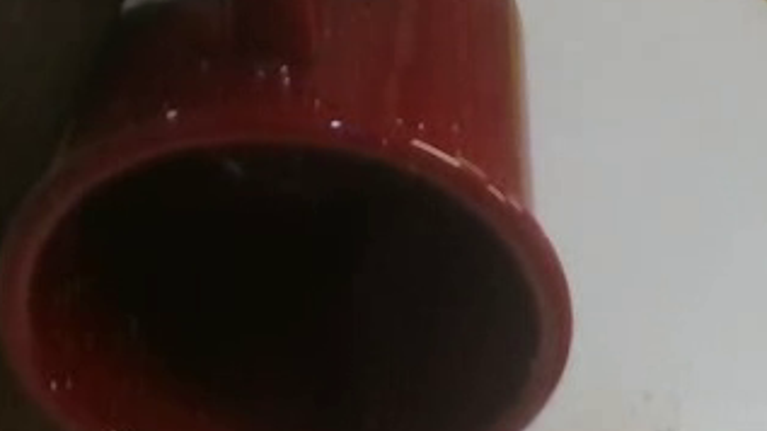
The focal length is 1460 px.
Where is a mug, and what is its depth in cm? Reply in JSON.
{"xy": [281, 289], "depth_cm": 32.9}
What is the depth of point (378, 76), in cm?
24.2
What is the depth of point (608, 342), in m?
0.427
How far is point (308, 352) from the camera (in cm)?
31.8
